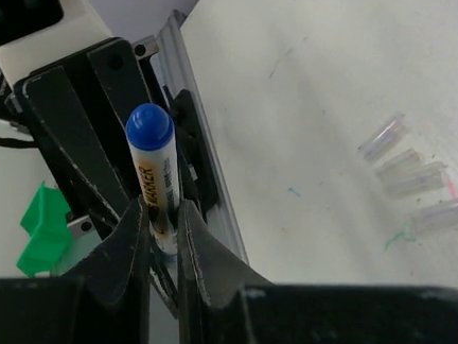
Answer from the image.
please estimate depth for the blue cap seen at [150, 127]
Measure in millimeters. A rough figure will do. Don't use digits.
one hundred three millimetres
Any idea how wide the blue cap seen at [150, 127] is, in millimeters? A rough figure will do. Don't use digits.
twelve millimetres
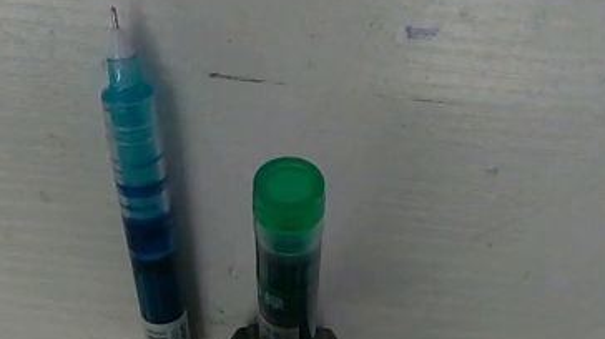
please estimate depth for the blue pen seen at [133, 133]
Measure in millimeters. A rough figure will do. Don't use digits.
one hundred thirteen millimetres
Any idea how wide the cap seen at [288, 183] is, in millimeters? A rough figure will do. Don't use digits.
ten millimetres
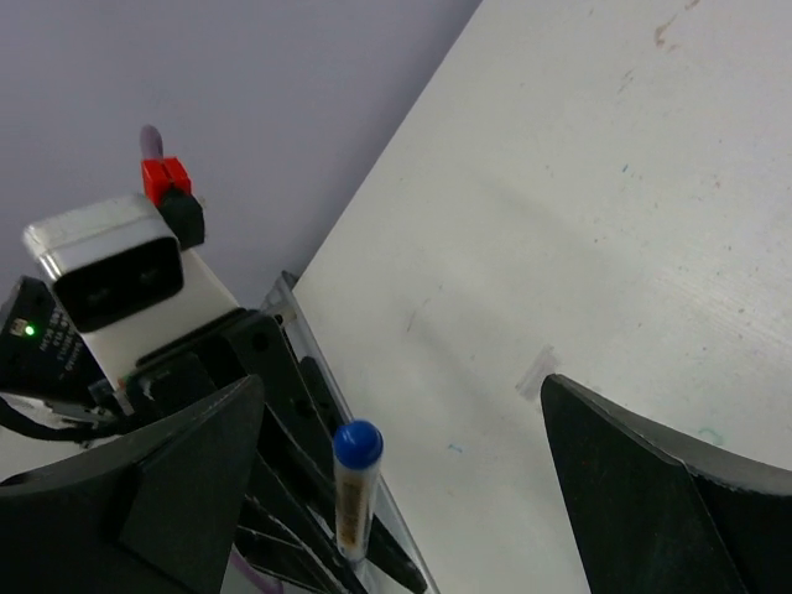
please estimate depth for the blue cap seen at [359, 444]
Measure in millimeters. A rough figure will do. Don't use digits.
one hundred twenty-one millimetres
